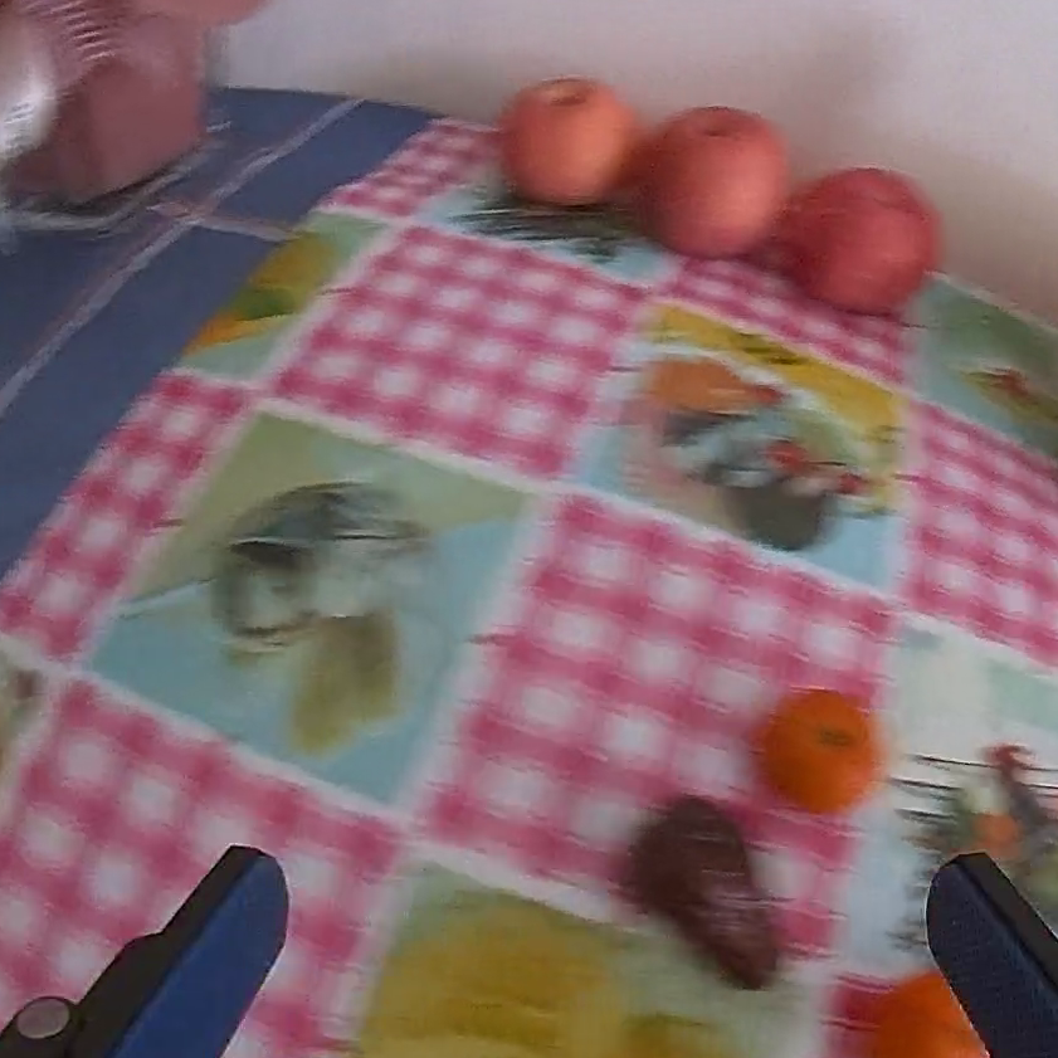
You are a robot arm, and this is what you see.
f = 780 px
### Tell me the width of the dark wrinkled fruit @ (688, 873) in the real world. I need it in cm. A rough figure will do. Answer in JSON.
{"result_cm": 3}

